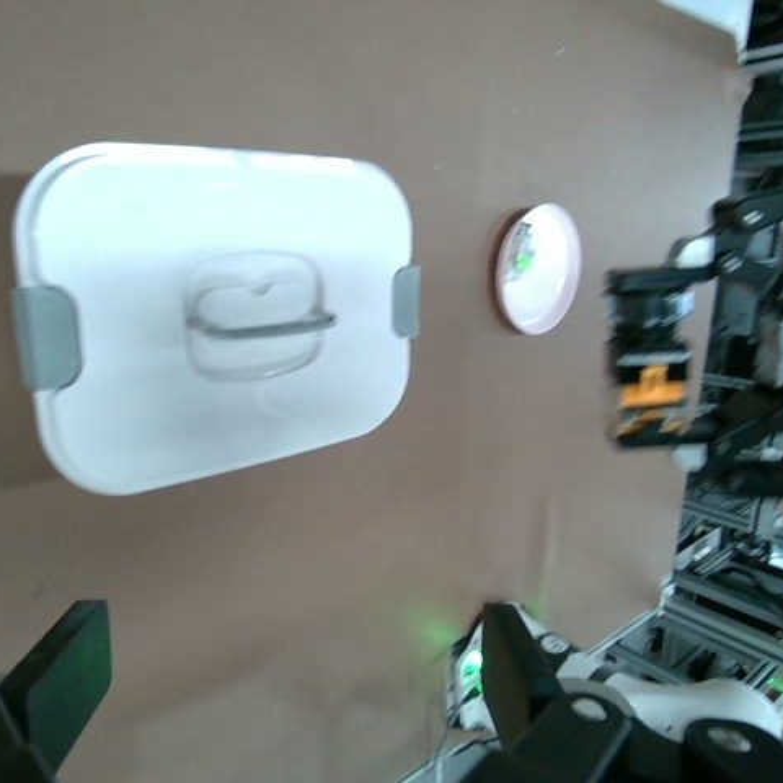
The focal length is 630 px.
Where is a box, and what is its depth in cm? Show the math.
Pixel: (216, 424)
Opposite edges: (215, 149), (215, 473)
Size in pixels = 473 − 149 = 324 px
True size ≈ 23.8 cm
Depth = focal length × true size / size in pixels = 630 × 23.8 / 324 = 46.3 cm
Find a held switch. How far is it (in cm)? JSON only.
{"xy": [651, 392], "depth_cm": 36.0}
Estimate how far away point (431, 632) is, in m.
0.95
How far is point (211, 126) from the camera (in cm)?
58.9
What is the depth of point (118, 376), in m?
0.43
